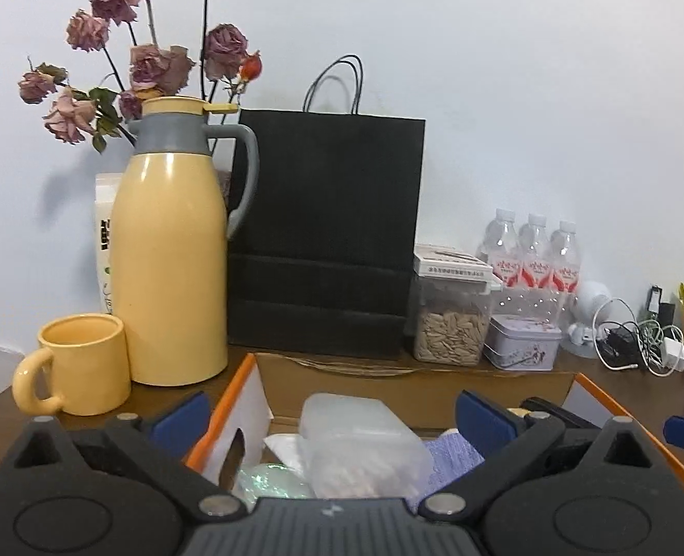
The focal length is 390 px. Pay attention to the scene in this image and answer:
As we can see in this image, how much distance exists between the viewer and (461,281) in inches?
18.67

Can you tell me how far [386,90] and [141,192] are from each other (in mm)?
407

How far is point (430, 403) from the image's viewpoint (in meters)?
0.34

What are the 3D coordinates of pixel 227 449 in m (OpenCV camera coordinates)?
(-0.074, 0.111, 0.224)

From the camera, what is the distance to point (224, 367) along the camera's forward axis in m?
0.44

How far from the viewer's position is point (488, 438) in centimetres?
10.9

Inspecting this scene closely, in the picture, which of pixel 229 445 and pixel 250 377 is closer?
pixel 229 445

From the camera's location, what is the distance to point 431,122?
572 millimetres

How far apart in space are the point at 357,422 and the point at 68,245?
0.69 metres

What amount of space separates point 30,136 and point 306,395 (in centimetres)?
77.3

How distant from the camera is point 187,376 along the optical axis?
0.38 metres

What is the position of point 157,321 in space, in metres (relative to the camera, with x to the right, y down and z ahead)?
(-0.190, 0.043, 0.363)

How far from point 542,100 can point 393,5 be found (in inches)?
11.88

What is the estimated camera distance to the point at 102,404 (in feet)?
1.01

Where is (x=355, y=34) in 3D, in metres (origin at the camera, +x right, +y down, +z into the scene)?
(0.025, -0.398, 0.540)

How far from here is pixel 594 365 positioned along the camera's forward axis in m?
0.54

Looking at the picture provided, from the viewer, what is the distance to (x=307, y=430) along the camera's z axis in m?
0.22

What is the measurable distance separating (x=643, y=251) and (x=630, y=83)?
346 millimetres

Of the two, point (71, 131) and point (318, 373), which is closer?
point (318, 373)

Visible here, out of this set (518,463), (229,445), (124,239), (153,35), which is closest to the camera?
(518,463)

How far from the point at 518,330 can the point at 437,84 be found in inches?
15.79

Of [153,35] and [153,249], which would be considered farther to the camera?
[153,35]

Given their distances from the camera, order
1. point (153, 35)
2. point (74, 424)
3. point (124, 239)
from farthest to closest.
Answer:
1. point (153, 35)
2. point (124, 239)
3. point (74, 424)
